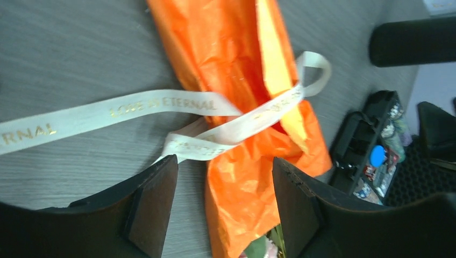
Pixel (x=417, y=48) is 9.1 cm above the work surface.
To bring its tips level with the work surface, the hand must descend 14.0 cm.
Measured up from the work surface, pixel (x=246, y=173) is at 4.7 cm.
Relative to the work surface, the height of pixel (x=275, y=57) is 8.4 cm.
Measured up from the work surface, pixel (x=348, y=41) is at 0.0 cm.
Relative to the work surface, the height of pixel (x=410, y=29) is 7.2 cm.
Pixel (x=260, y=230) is 6.7 cm above the work surface.
